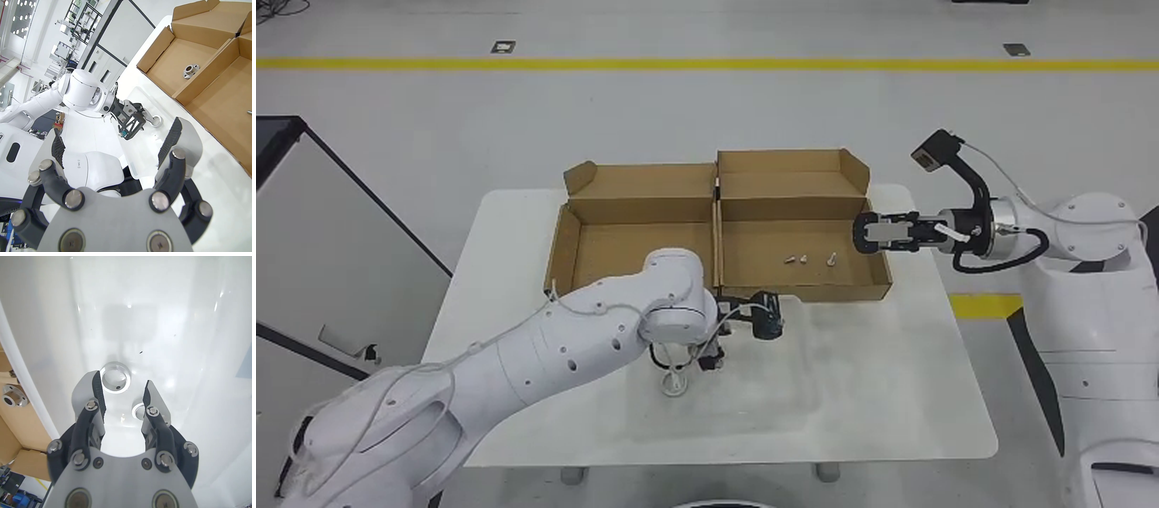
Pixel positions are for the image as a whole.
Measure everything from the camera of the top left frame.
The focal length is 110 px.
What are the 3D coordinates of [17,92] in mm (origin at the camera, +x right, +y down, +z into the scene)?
(-5080, -1565, 4772)

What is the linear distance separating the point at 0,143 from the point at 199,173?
1.871 feet

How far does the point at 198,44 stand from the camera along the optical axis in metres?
0.416

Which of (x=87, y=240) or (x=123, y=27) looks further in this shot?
(x=123, y=27)

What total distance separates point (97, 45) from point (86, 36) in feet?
8.447

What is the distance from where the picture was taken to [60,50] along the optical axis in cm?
371.0

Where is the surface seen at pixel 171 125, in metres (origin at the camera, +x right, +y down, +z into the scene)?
(0.153, -0.001, 0.408)

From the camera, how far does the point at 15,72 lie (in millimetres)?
4579

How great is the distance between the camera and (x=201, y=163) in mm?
313

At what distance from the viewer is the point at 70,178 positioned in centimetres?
41.7

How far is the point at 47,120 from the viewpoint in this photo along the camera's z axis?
3.690m

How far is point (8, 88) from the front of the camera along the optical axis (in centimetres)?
455.7

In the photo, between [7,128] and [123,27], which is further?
[123,27]

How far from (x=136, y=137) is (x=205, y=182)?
11.58 inches

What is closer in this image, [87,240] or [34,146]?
[87,240]

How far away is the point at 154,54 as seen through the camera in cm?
54.0

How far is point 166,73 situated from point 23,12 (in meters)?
6.587
